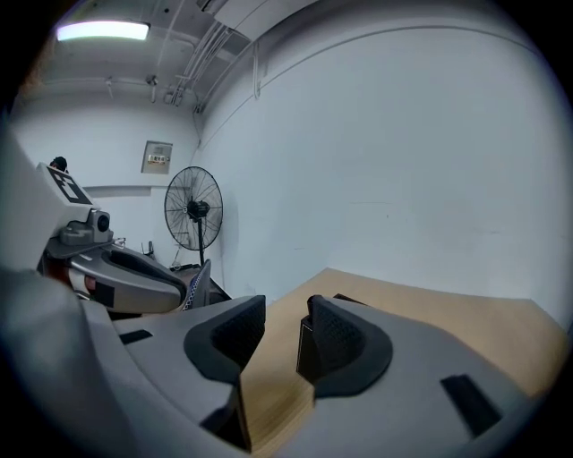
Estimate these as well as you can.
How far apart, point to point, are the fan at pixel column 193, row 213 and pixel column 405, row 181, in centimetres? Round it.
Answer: They're about 143 cm apart.
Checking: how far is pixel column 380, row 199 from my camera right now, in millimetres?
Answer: It's 444 mm away.
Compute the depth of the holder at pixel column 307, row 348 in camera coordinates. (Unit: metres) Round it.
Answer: Approximately 0.15 m.
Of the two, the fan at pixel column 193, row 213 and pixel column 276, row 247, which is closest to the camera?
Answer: The closer one is pixel column 276, row 247.
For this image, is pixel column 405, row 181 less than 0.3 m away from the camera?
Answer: No.
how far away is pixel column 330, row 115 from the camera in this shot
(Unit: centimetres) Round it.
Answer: It's roughly 52 cm from the lens.
